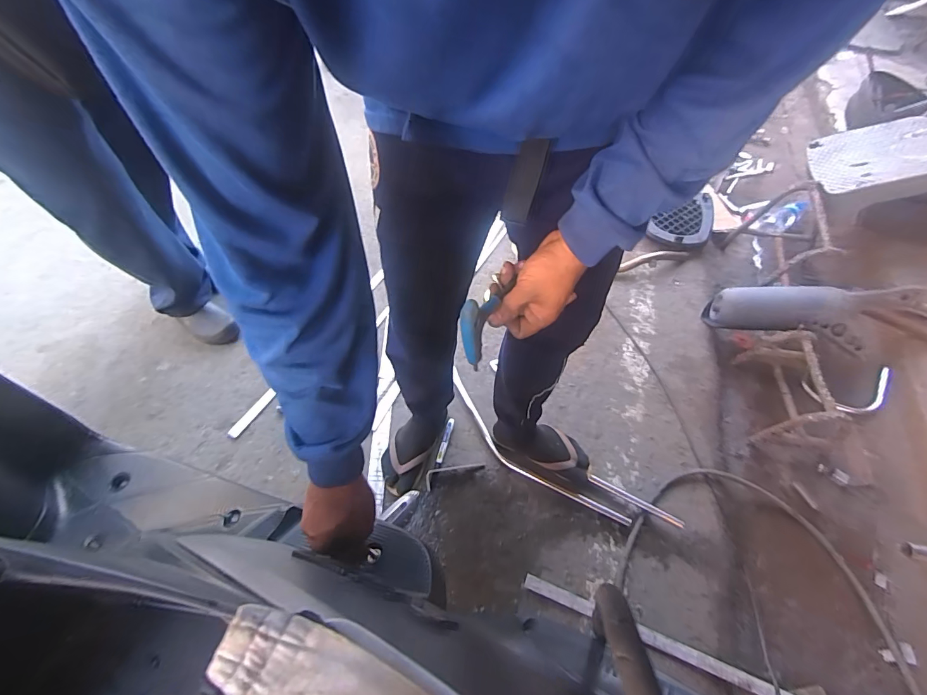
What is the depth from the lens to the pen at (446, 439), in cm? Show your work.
Edge pixels: (452, 418), (437, 467)
Real size across the view ~ 12.7 cm
Apparent size = sqrt((452 - 437)**2 + (467 - 418)**2) = 51 px
Focal length ~ 410 px
Depth = focal length * real size / apparent size = 410 * 12.7 / 51 = 102.1 cm
